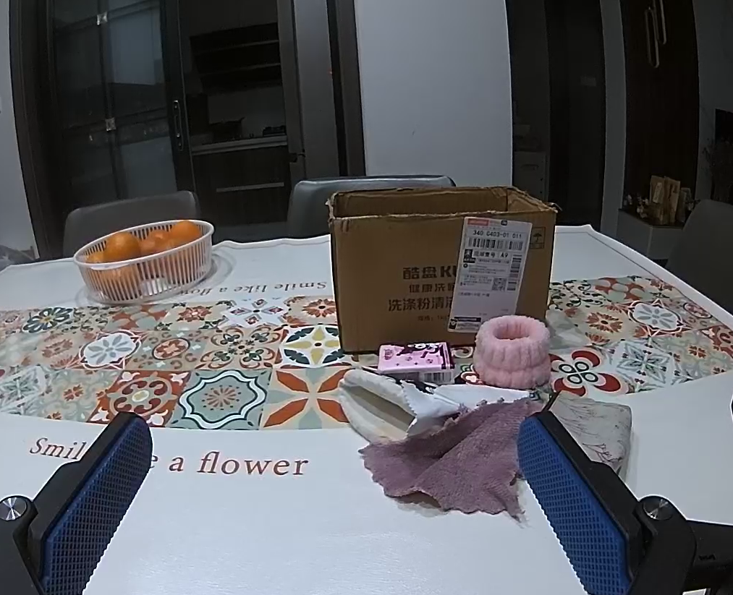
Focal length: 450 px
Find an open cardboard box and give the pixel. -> column 441, row 260
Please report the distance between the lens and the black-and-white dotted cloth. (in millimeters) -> No black-and-white dotted cloth in this image
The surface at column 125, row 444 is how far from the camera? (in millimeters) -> 89 millimetres
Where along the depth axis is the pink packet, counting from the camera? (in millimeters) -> 415 millimetres
